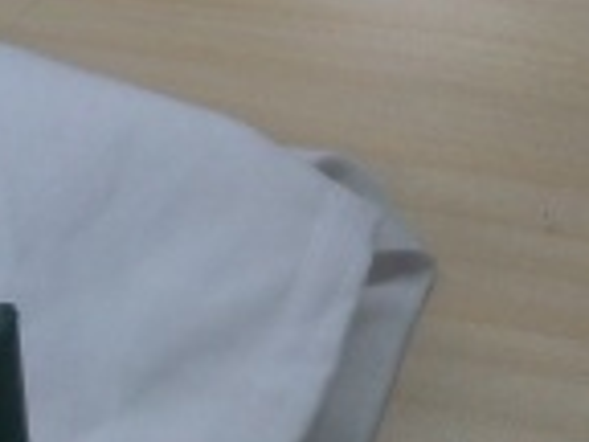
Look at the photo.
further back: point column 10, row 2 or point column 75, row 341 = Point column 10, row 2.
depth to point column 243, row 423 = 0.140 m.
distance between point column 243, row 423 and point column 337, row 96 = 0.081 m.
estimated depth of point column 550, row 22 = 0.198 m.
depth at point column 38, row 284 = 0.148 m.
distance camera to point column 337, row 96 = 0.192 m.
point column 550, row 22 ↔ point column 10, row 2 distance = 0.127 m.
